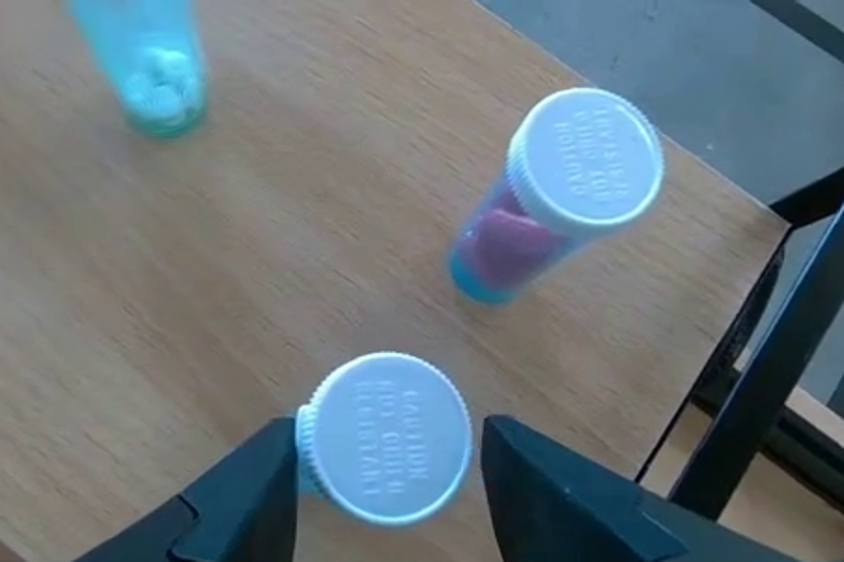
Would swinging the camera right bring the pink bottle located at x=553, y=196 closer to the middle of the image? yes
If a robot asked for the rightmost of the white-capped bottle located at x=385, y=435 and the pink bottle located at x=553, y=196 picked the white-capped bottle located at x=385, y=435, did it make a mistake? yes
